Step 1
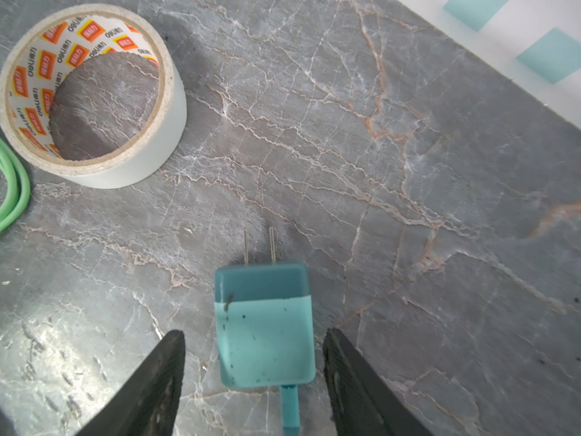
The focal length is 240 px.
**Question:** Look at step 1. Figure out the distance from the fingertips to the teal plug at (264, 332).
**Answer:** Roughly 9mm

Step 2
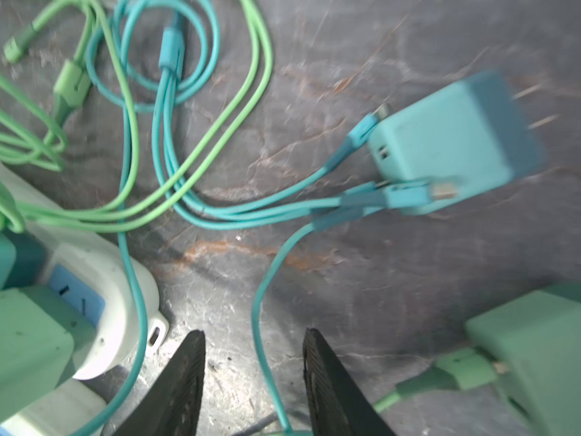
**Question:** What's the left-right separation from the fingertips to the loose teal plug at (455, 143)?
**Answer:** 79mm right

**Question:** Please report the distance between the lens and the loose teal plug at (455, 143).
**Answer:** Roughly 97mm

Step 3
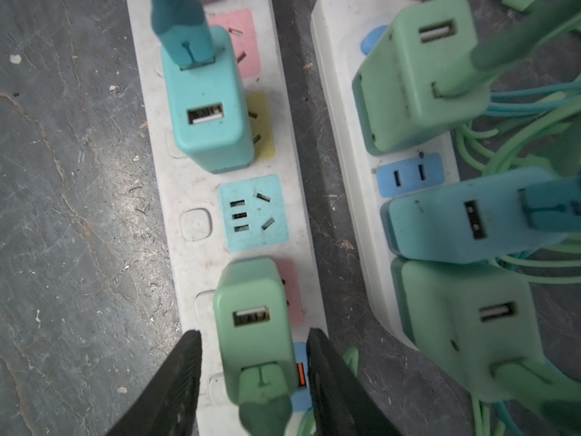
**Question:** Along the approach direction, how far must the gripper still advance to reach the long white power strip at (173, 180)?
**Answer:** Roughly 64mm

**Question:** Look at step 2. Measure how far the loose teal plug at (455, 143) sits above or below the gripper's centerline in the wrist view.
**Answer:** 67mm up

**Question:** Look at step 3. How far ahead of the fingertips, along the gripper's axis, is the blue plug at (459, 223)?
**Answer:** Roughly 11mm

